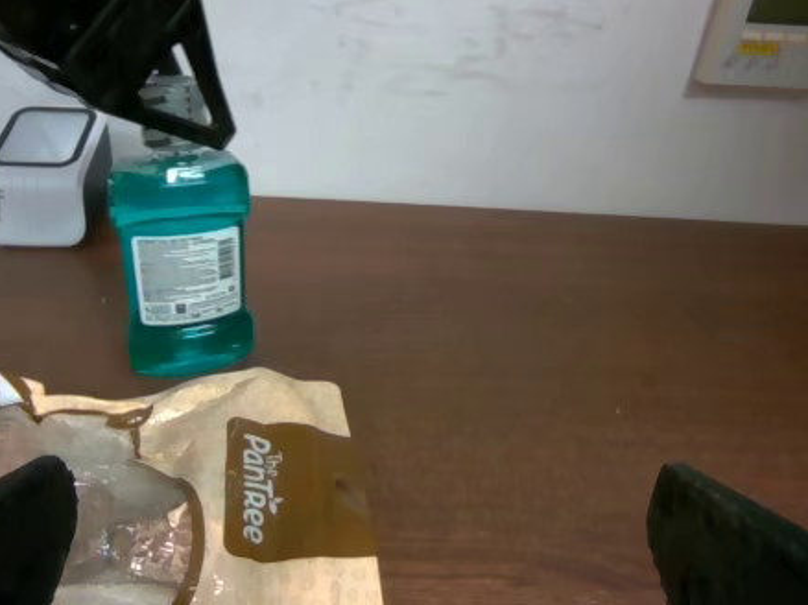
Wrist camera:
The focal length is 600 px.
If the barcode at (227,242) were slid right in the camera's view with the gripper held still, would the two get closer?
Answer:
yes
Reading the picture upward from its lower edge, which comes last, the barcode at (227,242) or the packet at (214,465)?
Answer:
the barcode
